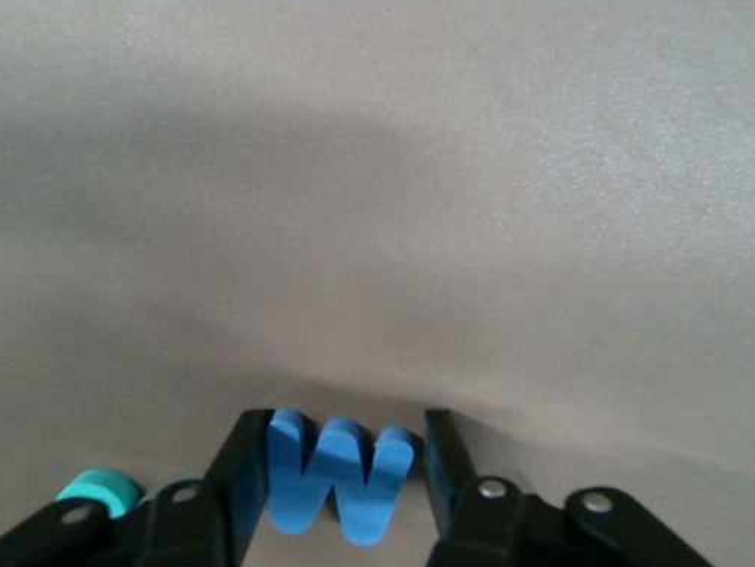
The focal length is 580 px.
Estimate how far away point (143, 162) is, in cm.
14.6
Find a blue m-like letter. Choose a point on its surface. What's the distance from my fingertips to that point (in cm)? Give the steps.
Where the fingertips would meet: at (348, 437), depth: about 16.4 cm
Blue m-like letter: at (301, 484), depth: about 14.8 cm
Forward = object depth - fingertip depth = 14.8 - 16.4 = -1.6 cm
Right of the fingertips: about -1.1 cm
Down from the fingertips: about 0.7 cm
Straight-line distance = sqrt(forward^2 + right^2 + down^2) = sqrt((-1.6)^2 + (-1.1)^2 + 0.7^2) = 2.1 cm
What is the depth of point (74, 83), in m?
0.143
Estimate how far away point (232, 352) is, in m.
0.152
